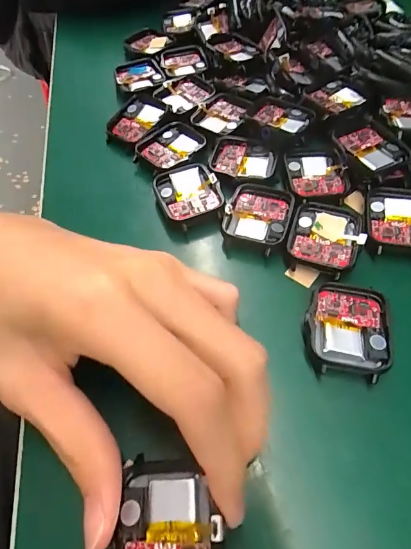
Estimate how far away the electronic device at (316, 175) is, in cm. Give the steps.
Edges: (286, 175), (348, 175)
True size ~ 3.8 cm
Apparent size = 348 - 286 = 62 px
Focal length ~ 360 px
Depth = focal length * true size / apparent size = 360 * 3.8 / 62 = 22.1 cm
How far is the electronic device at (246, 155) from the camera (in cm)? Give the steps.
Edges: (212, 151), (275, 168)
True size ~ 4.2 cm
Apparent size = sqrt((275 - 212)**2 + (168 - 151)**2) = 65 px
Depth = focal length * true size / apparent size = 360 * 4.2 / 65 = 23.3 cm
